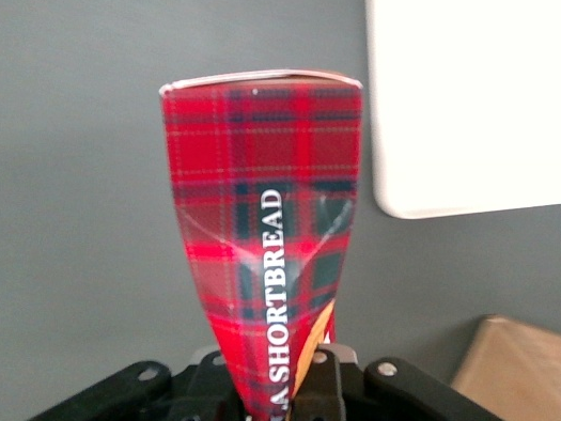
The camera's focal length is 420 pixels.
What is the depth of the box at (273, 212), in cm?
9.0
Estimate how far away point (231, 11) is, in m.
0.397
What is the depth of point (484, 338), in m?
0.495
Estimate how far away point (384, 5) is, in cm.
40.2
